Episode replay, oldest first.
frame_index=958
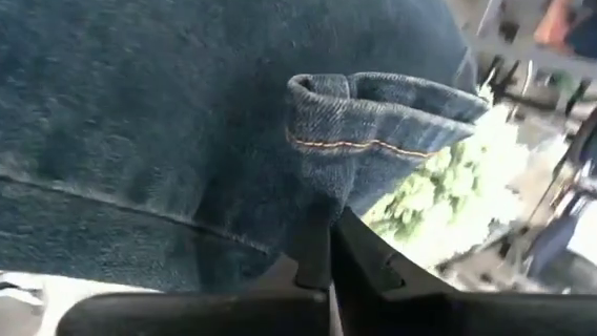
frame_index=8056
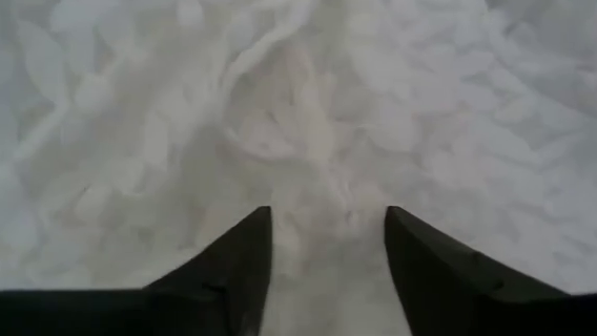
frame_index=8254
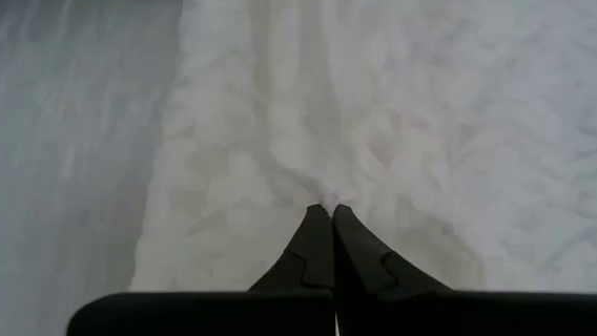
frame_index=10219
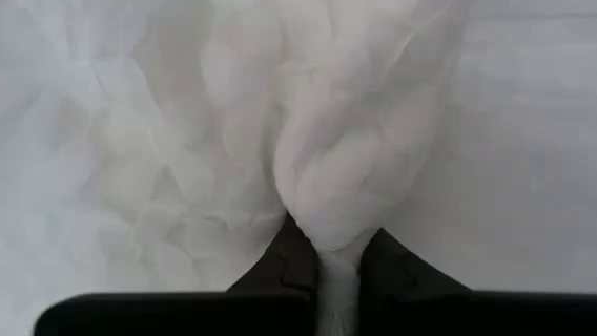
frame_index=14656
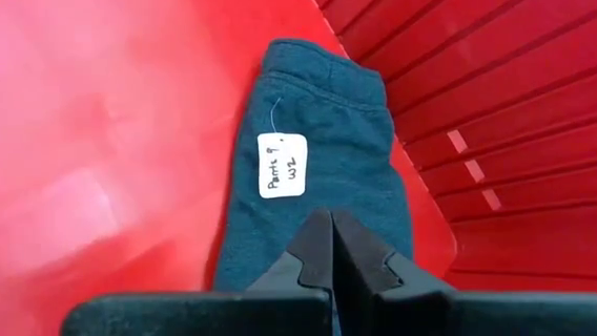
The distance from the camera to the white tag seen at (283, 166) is 25.4 cm.
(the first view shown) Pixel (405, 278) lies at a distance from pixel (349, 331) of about 2.7 cm.
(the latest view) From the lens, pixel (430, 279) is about 6.2 cm away.
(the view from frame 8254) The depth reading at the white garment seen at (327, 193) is 14.8 cm.
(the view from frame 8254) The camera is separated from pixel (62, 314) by 12.8 cm.
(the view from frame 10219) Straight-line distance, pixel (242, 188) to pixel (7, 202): 7.8 cm.
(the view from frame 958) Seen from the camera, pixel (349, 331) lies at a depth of 8.1 cm.
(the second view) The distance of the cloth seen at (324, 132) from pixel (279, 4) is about 5.6 cm.
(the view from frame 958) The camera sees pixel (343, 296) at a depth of 8.6 cm.
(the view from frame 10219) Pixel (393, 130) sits 8.6 cm from the camera.
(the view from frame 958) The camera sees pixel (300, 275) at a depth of 6.3 cm.
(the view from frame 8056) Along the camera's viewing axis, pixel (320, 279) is 12.5 cm out.
